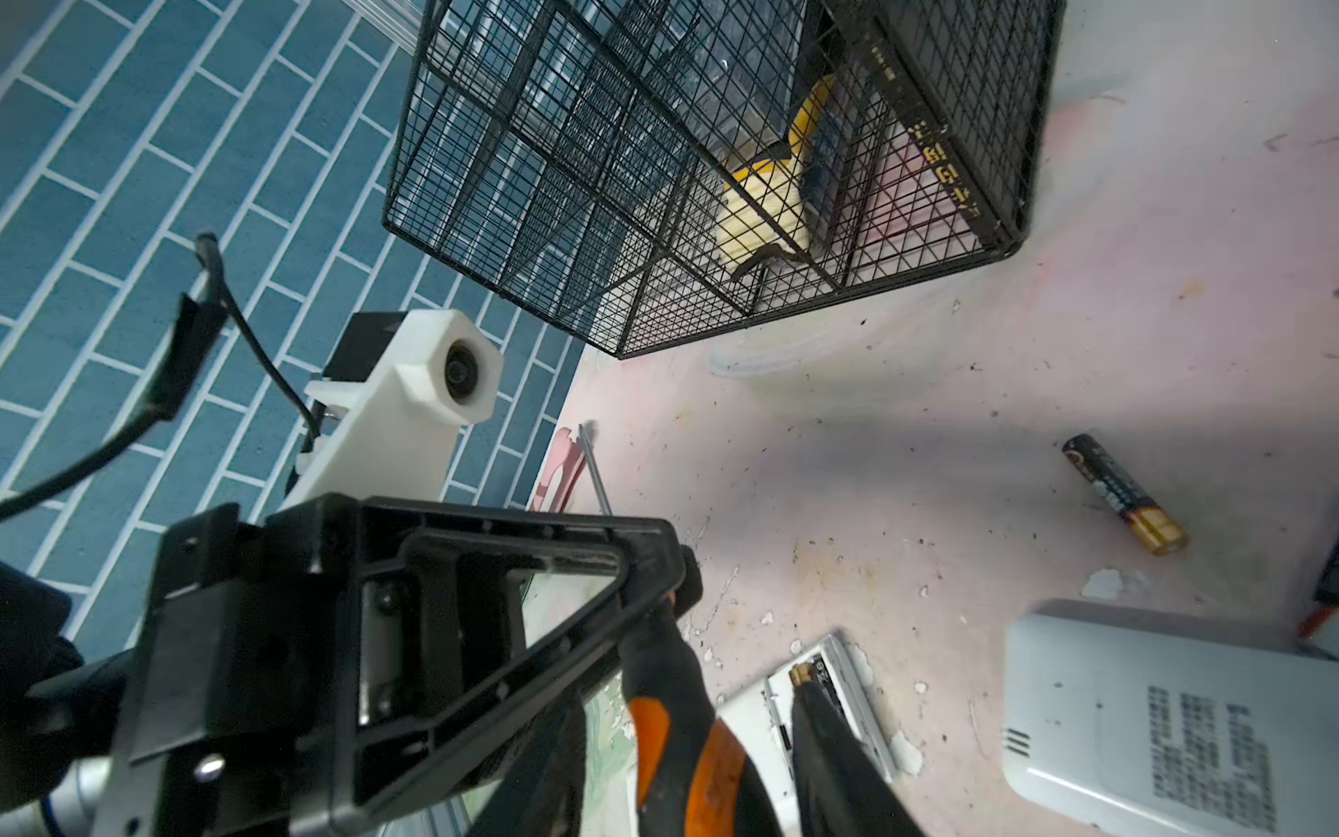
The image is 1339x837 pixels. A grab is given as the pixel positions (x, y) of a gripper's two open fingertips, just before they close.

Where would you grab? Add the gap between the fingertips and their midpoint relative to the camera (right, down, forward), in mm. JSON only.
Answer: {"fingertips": [[1074, 522], [1175, 467]], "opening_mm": 33, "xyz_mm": [154, 18, 165]}

